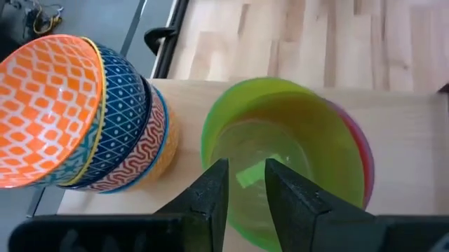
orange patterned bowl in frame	YES
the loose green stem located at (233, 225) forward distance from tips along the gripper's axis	no loose green stem in this image
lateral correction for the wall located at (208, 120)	not in frame
